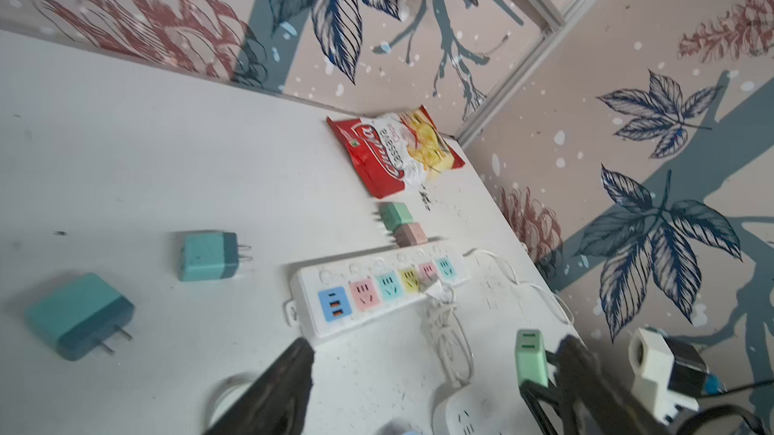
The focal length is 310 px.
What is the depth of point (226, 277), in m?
0.33
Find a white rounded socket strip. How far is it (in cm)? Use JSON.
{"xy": [348, 292], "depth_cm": 37.6}
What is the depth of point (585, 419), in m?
0.08
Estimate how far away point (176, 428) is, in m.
0.24
